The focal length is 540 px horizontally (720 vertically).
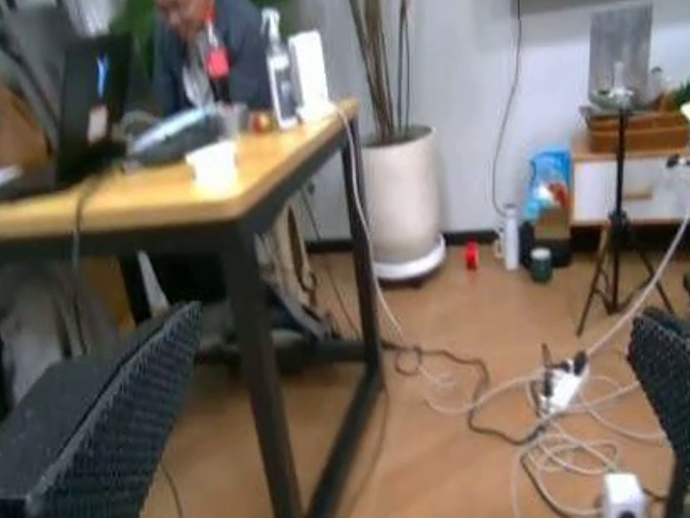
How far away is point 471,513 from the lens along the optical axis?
1316 millimetres

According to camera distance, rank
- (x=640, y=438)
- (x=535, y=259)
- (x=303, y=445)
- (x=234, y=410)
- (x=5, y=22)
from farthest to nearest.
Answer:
(x=5, y=22), (x=535, y=259), (x=234, y=410), (x=303, y=445), (x=640, y=438)

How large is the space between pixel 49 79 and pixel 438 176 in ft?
5.90

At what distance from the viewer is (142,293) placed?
202.7 cm

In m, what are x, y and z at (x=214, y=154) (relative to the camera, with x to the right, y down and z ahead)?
(-0.257, -0.155, 1.116)

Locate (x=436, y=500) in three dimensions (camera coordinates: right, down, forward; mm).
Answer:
(245, 475, 1373)

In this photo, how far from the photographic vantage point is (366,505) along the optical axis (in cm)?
140.7

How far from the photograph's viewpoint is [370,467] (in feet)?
5.00

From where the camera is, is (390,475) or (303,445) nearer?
(390,475)

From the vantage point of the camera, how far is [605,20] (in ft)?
5.88

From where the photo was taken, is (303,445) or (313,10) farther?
(313,10)

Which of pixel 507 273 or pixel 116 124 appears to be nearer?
pixel 116 124

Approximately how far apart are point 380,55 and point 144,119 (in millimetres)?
1079

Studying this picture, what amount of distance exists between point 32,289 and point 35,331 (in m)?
0.09

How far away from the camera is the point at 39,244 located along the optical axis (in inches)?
43.99

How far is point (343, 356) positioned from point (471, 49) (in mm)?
1278

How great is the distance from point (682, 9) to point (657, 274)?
822 millimetres

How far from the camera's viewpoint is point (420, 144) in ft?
7.42

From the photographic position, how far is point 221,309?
1.91m

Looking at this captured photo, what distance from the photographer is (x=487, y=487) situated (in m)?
1.38

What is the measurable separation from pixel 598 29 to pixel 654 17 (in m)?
0.60

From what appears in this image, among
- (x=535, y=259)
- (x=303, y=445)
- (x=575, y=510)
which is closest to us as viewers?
(x=575, y=510)

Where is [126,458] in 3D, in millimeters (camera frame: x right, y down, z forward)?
(-38, 26, 95)
